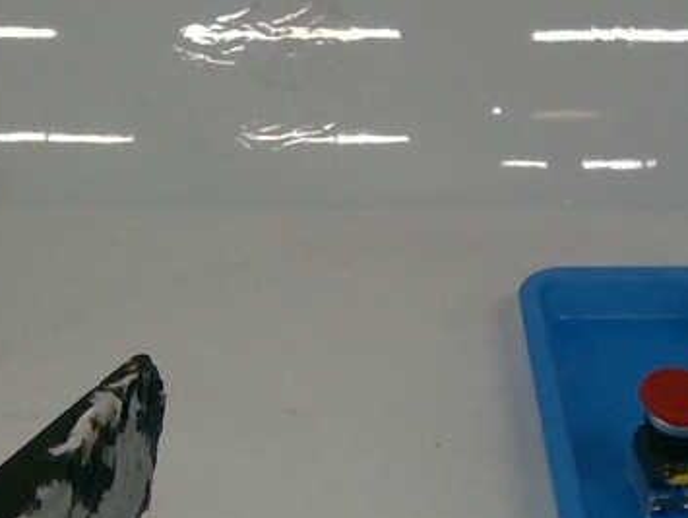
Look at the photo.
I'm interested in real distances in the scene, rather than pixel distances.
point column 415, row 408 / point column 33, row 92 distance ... 463 millimetres
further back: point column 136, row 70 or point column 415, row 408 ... point column 136, row 70
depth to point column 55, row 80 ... 713 millimetres
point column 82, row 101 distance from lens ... 715 millimetres
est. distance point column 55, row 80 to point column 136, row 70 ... 73 millimetres
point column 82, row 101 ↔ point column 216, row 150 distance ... 126 millimetres
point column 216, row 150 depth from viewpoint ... 711 millimetres
